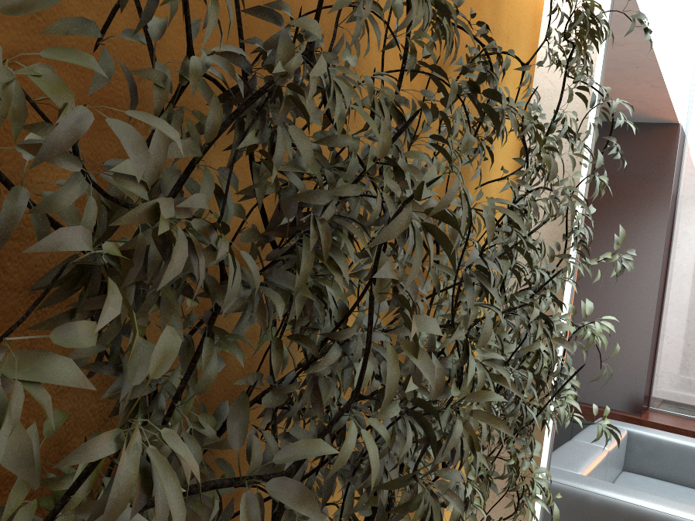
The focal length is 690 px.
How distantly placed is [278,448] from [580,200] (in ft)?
2.83

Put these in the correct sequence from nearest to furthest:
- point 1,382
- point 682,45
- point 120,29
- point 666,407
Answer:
point 1,382
point 120,29
point 682,45
point 666,407

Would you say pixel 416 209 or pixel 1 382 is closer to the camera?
pixel 1 382

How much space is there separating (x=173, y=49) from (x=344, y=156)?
1.95ft

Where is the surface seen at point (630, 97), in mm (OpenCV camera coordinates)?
(2077, -1199, 4967)

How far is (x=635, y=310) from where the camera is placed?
5.57 meters

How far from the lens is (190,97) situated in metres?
1.22

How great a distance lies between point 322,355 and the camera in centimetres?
112

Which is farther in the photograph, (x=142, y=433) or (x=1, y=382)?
(x=142, y=433)

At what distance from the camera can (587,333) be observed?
244 centimetres

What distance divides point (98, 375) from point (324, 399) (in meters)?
0.37

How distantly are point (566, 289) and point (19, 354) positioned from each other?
99.4 inches

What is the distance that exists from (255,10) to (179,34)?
0.20 m

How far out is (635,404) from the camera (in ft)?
18.2

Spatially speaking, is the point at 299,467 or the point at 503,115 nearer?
the point at 299,467

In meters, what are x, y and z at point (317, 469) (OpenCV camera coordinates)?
(-0.05, 0.38, 1.25)

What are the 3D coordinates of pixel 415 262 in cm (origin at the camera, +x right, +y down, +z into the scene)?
(8, 0, 84)

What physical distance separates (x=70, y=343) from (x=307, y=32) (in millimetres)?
595

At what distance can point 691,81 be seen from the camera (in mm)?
5893

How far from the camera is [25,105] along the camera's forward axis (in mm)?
682

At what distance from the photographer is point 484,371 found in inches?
47.1

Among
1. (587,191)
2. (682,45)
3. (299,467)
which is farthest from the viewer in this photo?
(682,45)

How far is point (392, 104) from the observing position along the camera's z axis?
1.25 metres
